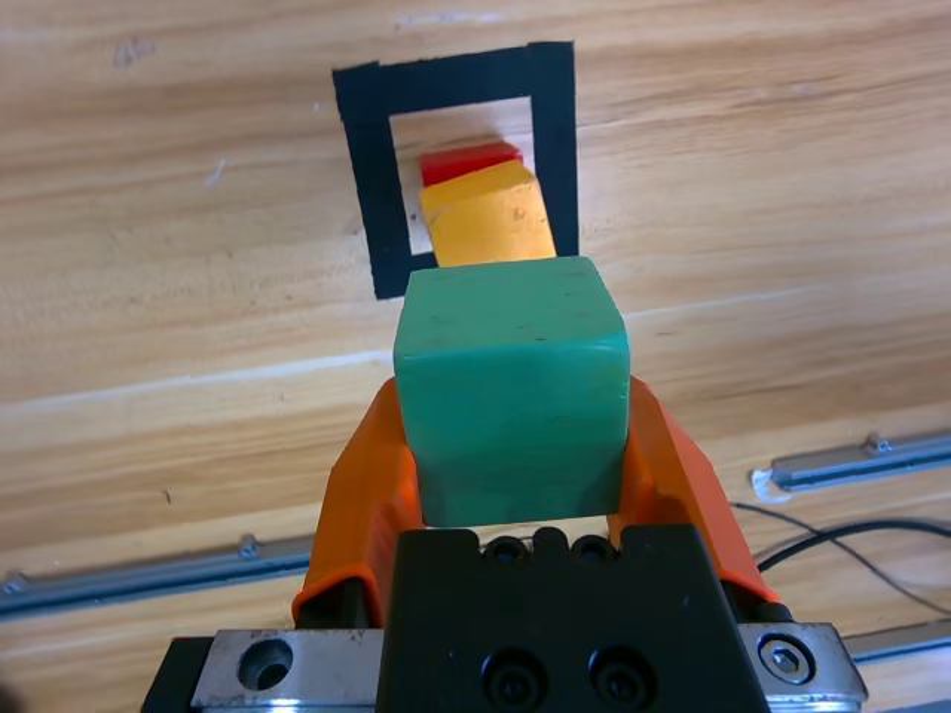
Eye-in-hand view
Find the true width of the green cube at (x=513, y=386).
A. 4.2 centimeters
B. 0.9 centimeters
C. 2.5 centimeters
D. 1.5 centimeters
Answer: A
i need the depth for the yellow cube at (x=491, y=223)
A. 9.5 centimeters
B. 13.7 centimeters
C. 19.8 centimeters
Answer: C
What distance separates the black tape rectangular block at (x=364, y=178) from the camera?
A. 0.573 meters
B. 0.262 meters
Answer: B
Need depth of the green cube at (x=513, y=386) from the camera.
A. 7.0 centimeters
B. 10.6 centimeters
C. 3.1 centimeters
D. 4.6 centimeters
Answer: B
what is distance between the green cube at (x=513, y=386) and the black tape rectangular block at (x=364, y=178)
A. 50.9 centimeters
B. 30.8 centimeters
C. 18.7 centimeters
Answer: C
